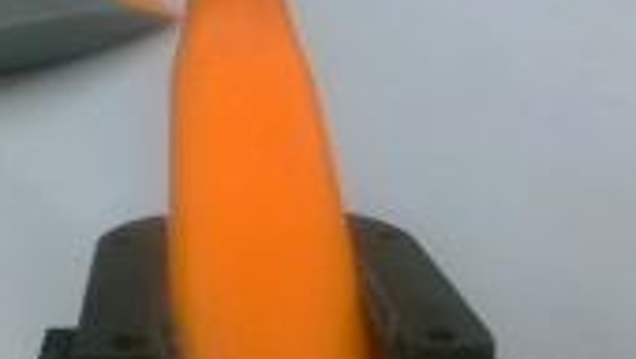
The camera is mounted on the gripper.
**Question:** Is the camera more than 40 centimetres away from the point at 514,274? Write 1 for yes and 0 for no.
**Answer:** 0

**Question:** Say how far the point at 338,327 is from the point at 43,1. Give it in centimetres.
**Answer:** 31.4

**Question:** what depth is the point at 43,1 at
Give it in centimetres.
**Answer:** 35.6

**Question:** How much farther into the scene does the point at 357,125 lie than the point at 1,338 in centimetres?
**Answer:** 8.0

